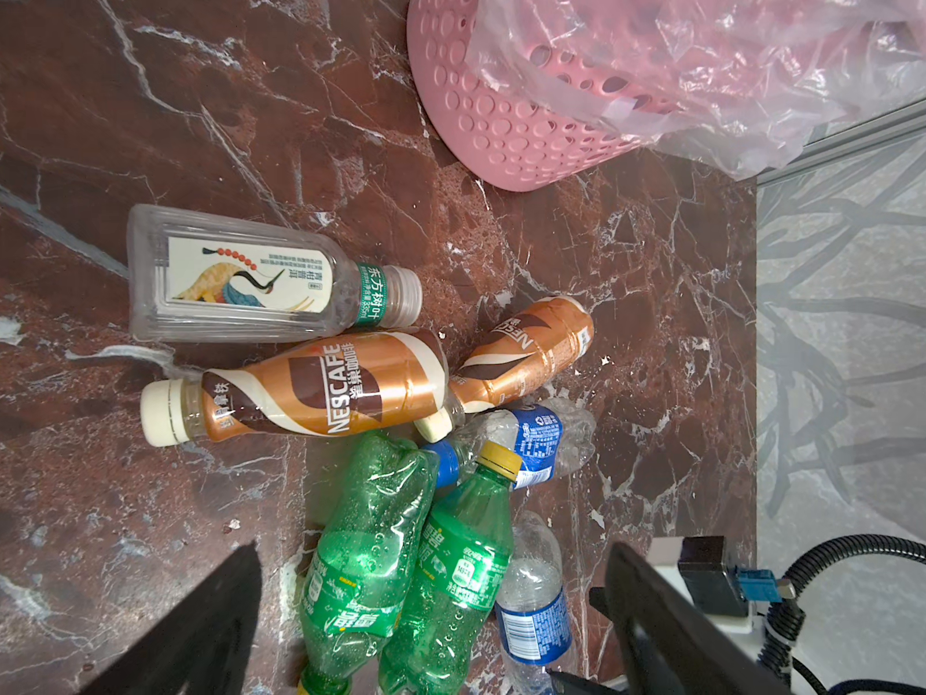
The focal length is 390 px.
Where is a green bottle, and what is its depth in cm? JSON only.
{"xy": [363, 563], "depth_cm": 22.0}
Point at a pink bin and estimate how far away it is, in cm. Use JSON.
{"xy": [521, 146], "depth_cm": 29.9}
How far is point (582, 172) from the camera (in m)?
0.44
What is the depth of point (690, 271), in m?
0.55
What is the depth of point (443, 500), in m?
0.28
